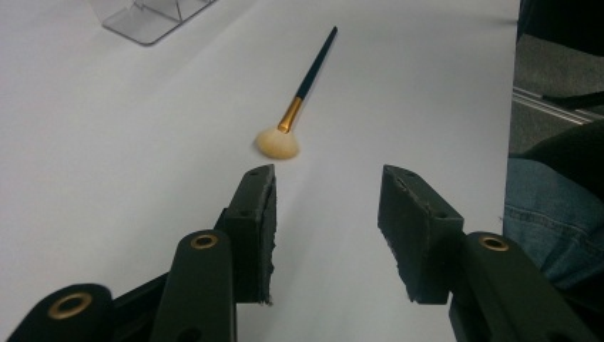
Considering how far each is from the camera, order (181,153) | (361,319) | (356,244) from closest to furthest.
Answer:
(361,319) < (356,244) < (181,153)

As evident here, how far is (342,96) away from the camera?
250mm

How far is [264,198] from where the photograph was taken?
0.278 ft

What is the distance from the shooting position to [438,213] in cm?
7.3

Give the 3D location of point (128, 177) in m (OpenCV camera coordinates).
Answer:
(-0.109, 0.004, 0.195)

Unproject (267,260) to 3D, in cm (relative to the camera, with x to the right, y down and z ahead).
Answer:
(-0.9, 2.4, 8.4)

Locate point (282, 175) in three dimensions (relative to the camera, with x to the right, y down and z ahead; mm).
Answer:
(-12, 4, 205)

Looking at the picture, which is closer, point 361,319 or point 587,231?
point 361,319

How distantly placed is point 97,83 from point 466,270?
27.2 centimetres

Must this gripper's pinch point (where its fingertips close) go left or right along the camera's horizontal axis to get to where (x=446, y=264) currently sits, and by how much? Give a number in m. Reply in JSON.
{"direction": "right", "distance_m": 0.024}

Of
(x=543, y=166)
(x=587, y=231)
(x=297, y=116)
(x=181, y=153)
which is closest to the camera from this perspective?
(x=181, y=153)

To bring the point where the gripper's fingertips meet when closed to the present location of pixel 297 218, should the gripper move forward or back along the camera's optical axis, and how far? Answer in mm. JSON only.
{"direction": "forward", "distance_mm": 77}

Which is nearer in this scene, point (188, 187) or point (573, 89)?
point (188, 187)

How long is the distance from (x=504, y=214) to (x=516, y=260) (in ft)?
0.90

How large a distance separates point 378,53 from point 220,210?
203 mm

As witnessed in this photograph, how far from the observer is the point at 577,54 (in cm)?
126.7

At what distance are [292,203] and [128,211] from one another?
0.10 m

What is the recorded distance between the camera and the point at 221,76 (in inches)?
9.87

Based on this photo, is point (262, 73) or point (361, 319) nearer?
point (361, 319)

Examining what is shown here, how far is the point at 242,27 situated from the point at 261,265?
10.52 inches

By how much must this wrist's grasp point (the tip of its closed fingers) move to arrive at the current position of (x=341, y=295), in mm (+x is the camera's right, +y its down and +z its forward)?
(11, 61, 55)

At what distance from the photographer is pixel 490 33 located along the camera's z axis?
0.32 m

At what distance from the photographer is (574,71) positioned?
3.958 ft

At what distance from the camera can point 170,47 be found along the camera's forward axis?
0.869 feet

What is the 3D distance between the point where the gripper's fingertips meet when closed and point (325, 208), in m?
0.08

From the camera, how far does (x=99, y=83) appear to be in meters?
0.24

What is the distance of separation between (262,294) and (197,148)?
15.3 centimetres
